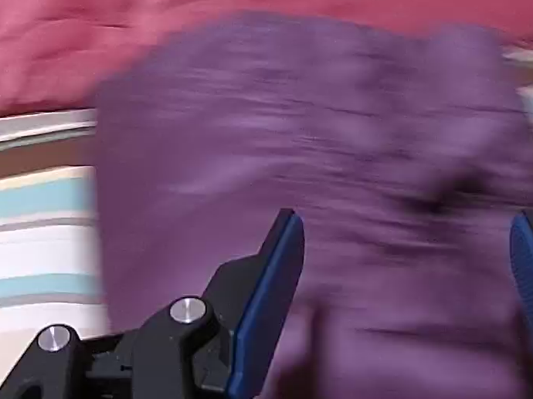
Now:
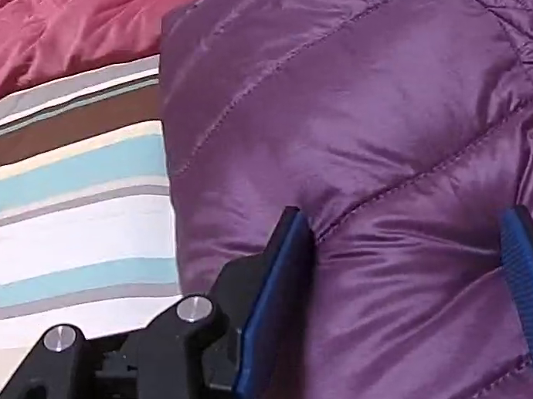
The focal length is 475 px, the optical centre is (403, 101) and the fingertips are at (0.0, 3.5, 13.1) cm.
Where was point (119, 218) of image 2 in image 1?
[51, 240]
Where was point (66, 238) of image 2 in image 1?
[6, 255]
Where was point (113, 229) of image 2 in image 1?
[49, 251]
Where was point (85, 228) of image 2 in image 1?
[23, 249]
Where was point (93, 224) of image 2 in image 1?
[31, 246]
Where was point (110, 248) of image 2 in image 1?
[45, 266]
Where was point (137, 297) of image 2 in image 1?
[71, 310]
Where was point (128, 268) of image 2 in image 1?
[57, 280]
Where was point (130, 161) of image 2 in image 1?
[64, 197]
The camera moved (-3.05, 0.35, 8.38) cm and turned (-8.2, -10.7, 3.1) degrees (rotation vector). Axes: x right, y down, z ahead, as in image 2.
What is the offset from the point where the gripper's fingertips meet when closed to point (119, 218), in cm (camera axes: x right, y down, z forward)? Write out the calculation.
In image 1: (51, 240)
Lens distortion: too large to triangulate
Estimated depth ≈ 23.5 cm
Right of the camera ≈ -16.6 cm
Down from the camera ≈ 6.8 cm
From the fingertips = (right, down, depth) - fingertips = (-16.6, 6.8, 23.5) - (0.0, 3.5, 13.1) = (-16.6, 3.3, 10.4) cm
Would the fingertips close on that exact spot? no
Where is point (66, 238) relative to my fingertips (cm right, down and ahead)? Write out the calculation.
In image 1: (6, 255)
Lens distortion: too large to triangulate
Estimated depth ≈ 22.3 cm
Right of the camera ≈ -20.2 cm
Down from the camera ≈ 8.2 cm
From the fingertips = (right, down, depth) - fingertips = (-20.2, 8.2, 22.3) - (0.0, 3.5, 13.1) = (-20.2, 4.7, 9.2) cm
Would the fingertips close on that exact spot? no
